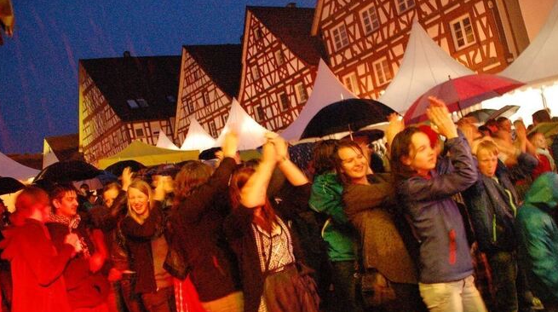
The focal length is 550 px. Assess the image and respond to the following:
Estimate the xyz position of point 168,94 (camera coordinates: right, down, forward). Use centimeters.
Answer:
(-951, -531, 4704)

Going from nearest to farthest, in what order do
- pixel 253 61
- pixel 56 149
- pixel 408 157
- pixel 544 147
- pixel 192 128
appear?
1. pixel 408 157
2. pixel 544 147
3. pixel 192 128
4. pixel 253 61
5. pixel 56 149

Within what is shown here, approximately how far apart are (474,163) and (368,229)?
867 millimetres

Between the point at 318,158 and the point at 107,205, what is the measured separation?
405 cm

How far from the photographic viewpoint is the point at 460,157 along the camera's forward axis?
3378 mm

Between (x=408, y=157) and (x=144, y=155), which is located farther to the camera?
(x=144, y=155)

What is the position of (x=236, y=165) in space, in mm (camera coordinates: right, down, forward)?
(-309, 71, 3975)

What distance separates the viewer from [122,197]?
19.8 feet

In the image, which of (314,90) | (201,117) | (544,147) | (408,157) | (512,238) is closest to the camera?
(408,157)

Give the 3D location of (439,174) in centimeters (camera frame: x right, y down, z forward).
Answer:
(111, 13, 380)

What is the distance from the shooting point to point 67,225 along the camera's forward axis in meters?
5.01

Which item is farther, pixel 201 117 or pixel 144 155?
pixel 201 117

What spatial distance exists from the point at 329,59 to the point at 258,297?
24631 mm

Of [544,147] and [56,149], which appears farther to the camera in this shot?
[56,149]

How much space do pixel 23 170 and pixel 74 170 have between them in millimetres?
6622

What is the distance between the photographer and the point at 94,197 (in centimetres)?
1553

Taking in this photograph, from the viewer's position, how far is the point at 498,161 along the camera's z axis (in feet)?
16.1

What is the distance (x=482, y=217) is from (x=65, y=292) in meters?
3.45

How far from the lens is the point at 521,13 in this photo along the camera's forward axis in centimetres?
1920

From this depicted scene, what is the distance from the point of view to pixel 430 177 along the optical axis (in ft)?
12.0

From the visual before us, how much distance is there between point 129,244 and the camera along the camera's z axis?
5.09 meters

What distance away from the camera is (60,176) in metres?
9.68

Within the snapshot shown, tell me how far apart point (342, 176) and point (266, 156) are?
2.04 feet
